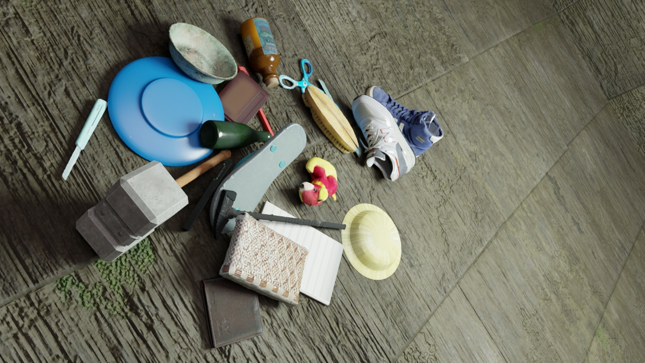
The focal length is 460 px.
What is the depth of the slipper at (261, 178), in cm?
91.0
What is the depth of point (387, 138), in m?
1.119
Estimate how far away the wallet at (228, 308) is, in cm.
83.7
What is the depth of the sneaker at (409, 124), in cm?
124.0
